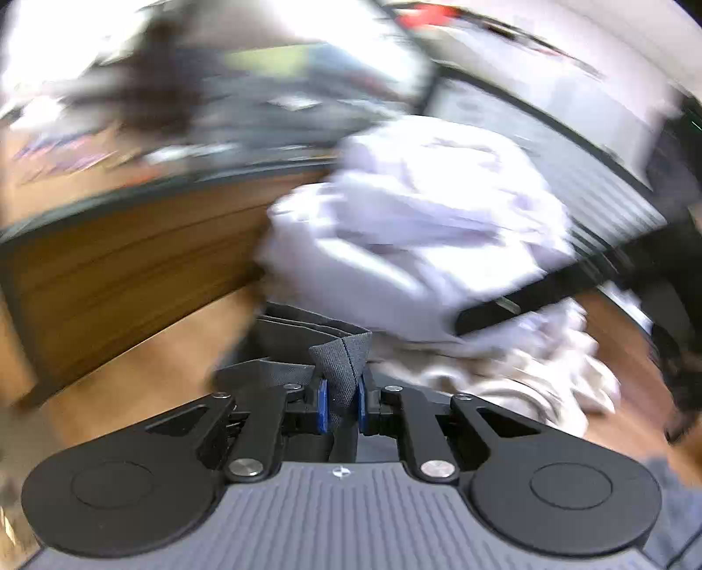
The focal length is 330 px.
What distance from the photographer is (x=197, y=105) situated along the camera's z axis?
0.592 ft

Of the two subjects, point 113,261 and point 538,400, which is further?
point 538,400

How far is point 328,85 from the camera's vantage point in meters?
0.289

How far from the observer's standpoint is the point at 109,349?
21.6cm

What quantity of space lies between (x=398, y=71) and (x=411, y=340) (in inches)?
14.16

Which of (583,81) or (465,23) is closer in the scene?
(583,81)

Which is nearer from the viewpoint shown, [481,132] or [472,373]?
[472,373]

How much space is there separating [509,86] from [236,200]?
1.525 ft

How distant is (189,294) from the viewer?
284mm

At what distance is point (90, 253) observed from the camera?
0.531 ft

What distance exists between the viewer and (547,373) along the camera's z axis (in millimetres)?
392

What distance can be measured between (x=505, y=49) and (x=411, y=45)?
2.094 metres

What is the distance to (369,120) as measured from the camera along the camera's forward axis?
1.322 ft

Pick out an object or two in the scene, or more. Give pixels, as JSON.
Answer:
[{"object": "grey garment", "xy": [343, 364]}]

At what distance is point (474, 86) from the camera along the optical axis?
1.529ft

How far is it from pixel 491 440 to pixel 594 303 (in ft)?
1.968

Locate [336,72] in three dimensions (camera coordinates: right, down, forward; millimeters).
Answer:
(-11, -224, 284)

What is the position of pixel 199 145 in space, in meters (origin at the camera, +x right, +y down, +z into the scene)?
(-0.106, -0.105, 0.204)
